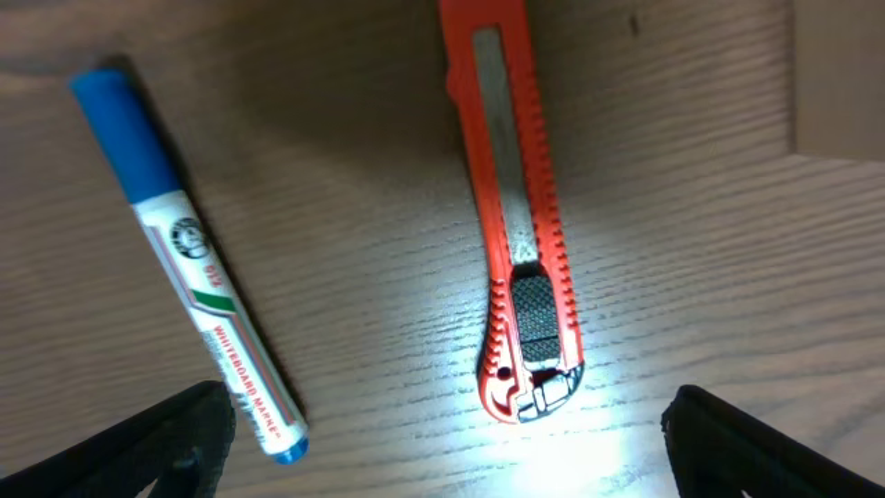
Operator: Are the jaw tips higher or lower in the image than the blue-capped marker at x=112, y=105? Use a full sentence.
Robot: In the image, the jaw tips appear lower than the blue-capped marker at x=112, y=105.
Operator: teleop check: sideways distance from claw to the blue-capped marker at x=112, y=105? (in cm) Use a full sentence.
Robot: The lateral move that lines the hand up with the blue-capped marker at x=112, y=105 is 9.6 centimetres left.
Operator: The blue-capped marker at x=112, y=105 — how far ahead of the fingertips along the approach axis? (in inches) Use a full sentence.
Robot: Moving straight along its axis, the tool tip reaches the level of the blue-capped marker at x=112, y=105 after 2.5 inches.
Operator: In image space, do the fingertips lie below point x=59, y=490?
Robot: No.
